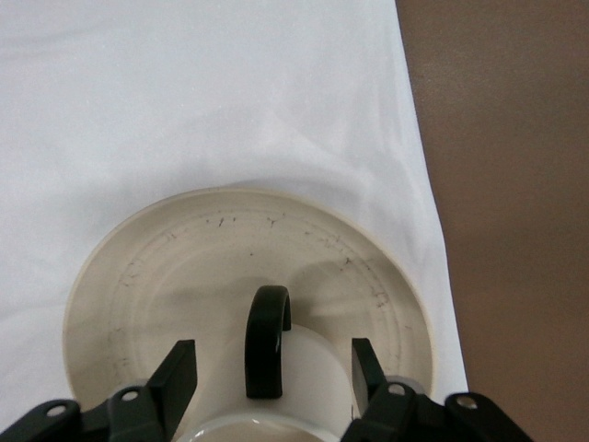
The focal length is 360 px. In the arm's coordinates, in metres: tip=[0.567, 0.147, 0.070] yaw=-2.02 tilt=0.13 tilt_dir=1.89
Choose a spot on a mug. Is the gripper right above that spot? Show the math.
Mug: at (312, 369)
Going straight down, the gripper lands at: (273, 352)
Offset right in the picture ≈ 0.017 m
Offset up in the picture ≈ -0.019 m
Picture right, in the arm's axes = (cos(yaw), sin(yaw)) = (cos(-2.02), sin(-2.02)) = (-0.434, -0.901)
Picture up, in the arm's axes = (-sin(yaw), cos(yaw)) = (0.901, -0.434)
Move = offset right * picture right + offset up * picture up = 0.017 * (-0.434, -0.901) + (-0.019) * (0.901, -0.434) = (-0.024, -0.007) m
New position = tip + move = (0.567, 0.147) + (-0.024, -0.007) = (0.543, 0.140) m
Length of the move = sqrt((-0.024)^2 + (-0.007)^2) = 0.025 m
Lined up (within 0.02 m)? 0.025 >= 0.02, so no
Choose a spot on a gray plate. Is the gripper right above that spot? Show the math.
Gray plate: at (184, 257)
Going straight down, the gripper lands at: (273, 352)
Offset right in the picture ≈ -0.064 m
Offset up in the picture ≈ 0.026 m
Picture right, in the arm's axes = (cos(yaw), sin(yaw)) = (cos(-2.02), sin(-2.02)) = (-0.434, -0.901)
Picture up, in the arm's axes = (-sin(yaw), cos(yaw)) = (0.901, -0.434)
Move = offset right * picture right + offset up * picture up = -0.064 * (-0.434, -0.901) + 0.026 * (0.901, -0.434) = (0.051, 0.046) m
New position = tip + move = (0.567, 0.147) + (0.051, 0.046) = (0.618, 0.193) m
Length of the move = sqrt(0.051^2 + 0.046^2) = 0.069 m
Lined up (within 0.02 m)? 0.069 >= 0.02, so no
